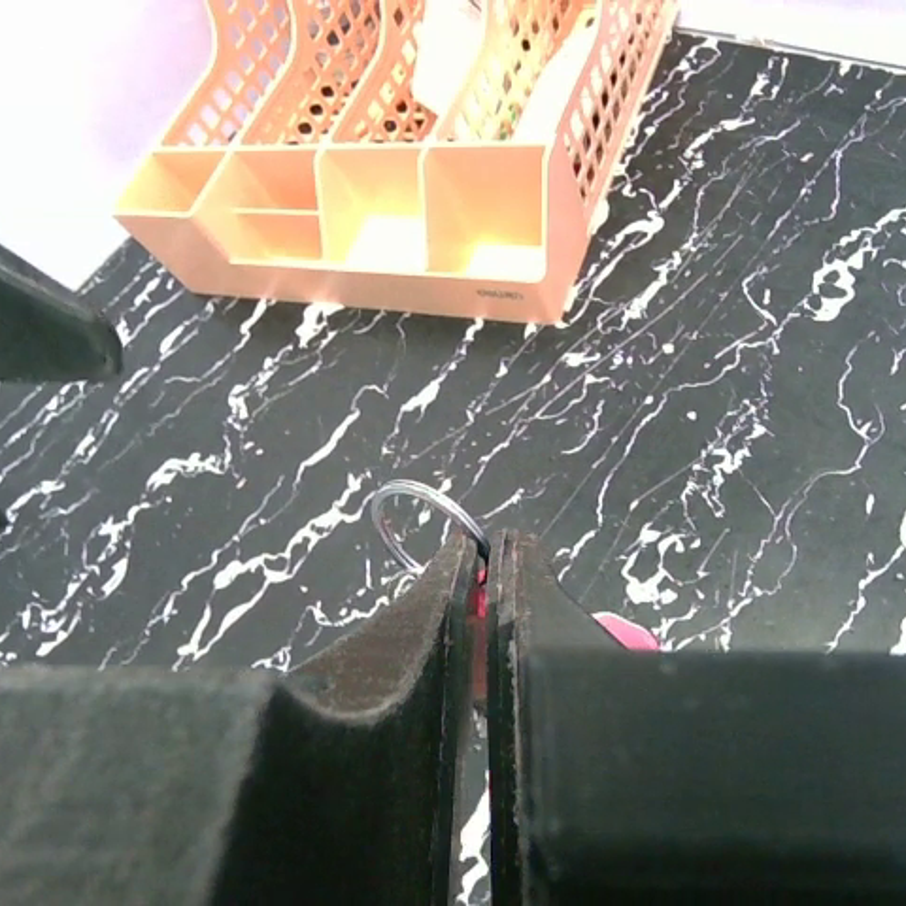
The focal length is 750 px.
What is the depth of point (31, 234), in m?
0.628
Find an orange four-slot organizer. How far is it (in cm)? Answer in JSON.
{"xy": [302, 180], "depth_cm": 50.5}
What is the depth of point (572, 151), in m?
0.448
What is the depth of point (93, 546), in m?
0.496
